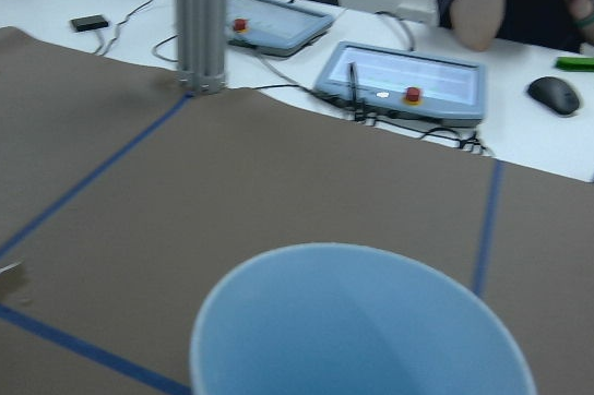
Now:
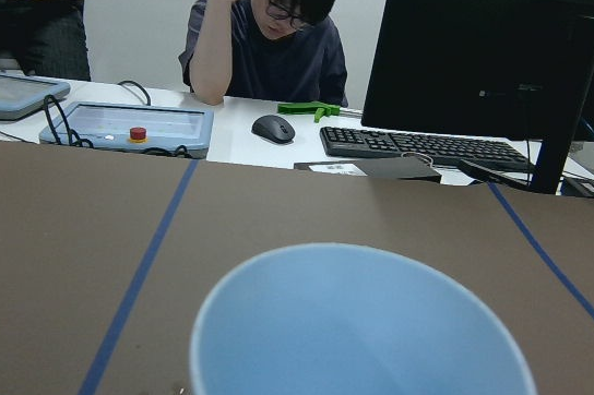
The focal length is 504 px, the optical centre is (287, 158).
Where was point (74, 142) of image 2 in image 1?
[354, 101]
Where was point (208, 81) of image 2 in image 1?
[476, 25]
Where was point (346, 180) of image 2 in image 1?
out of view
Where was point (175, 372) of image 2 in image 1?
out of view
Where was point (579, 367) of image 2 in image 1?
out of view
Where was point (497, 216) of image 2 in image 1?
out of view
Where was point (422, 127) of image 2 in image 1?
out of view
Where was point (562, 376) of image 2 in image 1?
out of view
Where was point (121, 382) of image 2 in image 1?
out of view
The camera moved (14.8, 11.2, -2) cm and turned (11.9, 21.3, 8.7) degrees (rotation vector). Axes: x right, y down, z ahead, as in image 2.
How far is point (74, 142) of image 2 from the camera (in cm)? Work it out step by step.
Same point in image 1: (354, 101)
Lens distortion: small
With the camera's turn undone = (354, 101) rotated by (-11.9, -21.3, -8.7) degrees = (162, 212)
Shift in x = 162 - 74 = 88 px
Pixels from centre = 162 - 287 = -125 px
Depth = (focal length · move right - pixels from centre · move ahead) / shift = (504 · 14.8 - (-125) · (-2)) / 88 = (7459.2 - 250) / 88 = 7209.2 / 88 = 81.9 cm
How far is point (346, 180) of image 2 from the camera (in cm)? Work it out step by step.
Same point in image 1: out of view, so can't triangulate
Depth ≈ 66.0 cm
